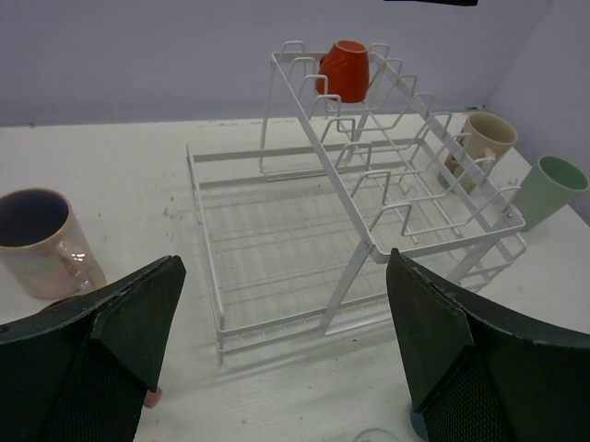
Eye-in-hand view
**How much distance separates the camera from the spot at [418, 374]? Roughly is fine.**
0.11m

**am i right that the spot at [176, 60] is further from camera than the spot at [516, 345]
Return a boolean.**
true

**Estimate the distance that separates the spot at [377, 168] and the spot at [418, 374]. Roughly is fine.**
0.64m

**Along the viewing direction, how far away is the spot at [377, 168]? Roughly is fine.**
0.72m

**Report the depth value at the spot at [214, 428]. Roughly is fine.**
0.39m

